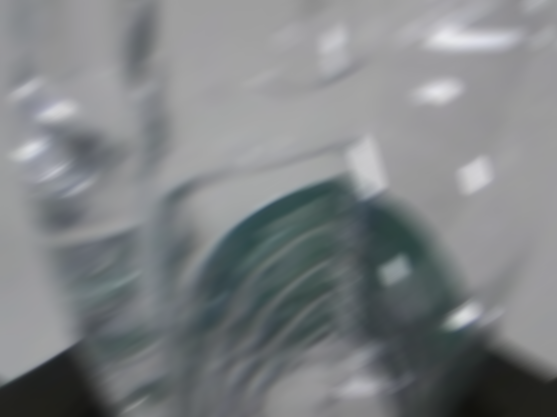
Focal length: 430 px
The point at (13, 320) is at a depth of 25.0 cm.
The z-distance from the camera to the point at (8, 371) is 25.4 cm.
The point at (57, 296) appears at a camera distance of 27.5 cm.
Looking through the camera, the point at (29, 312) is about 25.9 cm away.
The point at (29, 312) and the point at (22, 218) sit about 5.9 cm from each other.
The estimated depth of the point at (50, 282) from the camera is 26.9 cm.
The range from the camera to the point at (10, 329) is 25.0 cm.
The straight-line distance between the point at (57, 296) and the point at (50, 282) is 1.2 cm.
